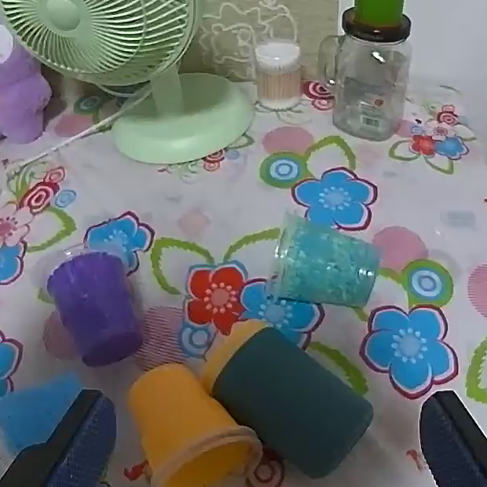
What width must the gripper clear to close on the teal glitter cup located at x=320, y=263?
81 mm

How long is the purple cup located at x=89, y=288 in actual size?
91 mm

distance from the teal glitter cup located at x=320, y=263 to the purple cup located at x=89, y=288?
178 mm

